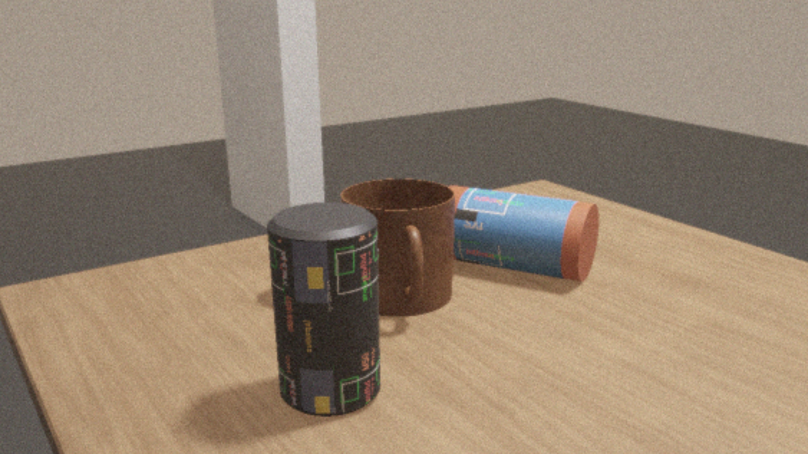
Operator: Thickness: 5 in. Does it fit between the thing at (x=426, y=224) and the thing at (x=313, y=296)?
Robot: No.
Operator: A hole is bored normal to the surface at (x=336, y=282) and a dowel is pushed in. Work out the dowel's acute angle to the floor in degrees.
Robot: 0
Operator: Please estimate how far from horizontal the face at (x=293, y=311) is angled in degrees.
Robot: 90
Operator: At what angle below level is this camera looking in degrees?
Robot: 18
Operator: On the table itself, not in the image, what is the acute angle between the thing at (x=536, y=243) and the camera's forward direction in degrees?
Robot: 63
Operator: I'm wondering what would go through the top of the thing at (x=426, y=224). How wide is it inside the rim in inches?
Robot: 4
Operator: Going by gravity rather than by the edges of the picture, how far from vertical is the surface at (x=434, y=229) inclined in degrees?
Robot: 1
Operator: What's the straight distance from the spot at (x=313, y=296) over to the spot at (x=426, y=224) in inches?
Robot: 7
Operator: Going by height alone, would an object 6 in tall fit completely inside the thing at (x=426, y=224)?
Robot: No.
